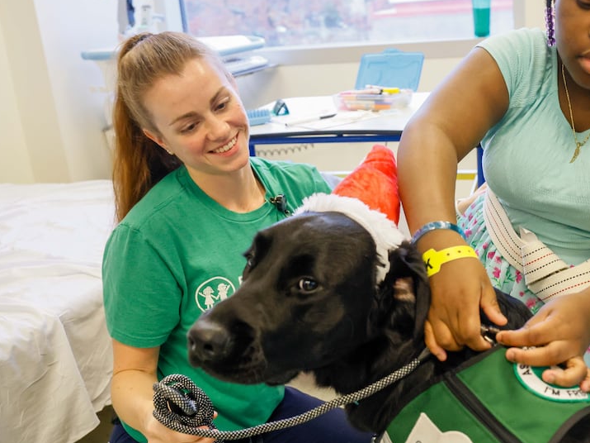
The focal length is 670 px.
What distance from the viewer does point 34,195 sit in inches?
129

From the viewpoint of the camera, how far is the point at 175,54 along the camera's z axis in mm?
1405

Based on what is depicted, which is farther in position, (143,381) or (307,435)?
(307,435)

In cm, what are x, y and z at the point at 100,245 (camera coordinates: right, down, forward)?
(-71, 9, 262)

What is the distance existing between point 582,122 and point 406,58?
2.56 meters

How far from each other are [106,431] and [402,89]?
2012 millimetres

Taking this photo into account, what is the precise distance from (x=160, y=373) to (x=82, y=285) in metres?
0.85

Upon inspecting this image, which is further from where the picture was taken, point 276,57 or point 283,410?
point 276,57

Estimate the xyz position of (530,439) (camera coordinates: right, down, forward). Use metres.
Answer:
(0.29, 0.27, 0.80)

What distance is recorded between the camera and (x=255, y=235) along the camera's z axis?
1.07m

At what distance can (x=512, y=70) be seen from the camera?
3.92 ft

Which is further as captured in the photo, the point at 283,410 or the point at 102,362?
the point at 102,362

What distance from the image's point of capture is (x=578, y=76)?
3.45 feet

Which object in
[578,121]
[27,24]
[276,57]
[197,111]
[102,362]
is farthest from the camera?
[276,57]

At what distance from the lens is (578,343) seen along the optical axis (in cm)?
90

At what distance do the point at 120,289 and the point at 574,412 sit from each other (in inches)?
35.3

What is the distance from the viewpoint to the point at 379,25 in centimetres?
487

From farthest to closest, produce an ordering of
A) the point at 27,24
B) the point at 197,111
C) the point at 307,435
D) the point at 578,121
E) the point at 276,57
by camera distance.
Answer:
the point at 276,57
the point at 27,24
the point at 307,435
the point at 197,111
the point at 578,121

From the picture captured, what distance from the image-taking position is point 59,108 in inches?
156

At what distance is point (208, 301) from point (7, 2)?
309 cm

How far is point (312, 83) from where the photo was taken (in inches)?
197

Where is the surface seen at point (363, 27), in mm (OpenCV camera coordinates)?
(514, -1414, 4926)

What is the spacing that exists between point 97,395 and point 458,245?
1609 mm
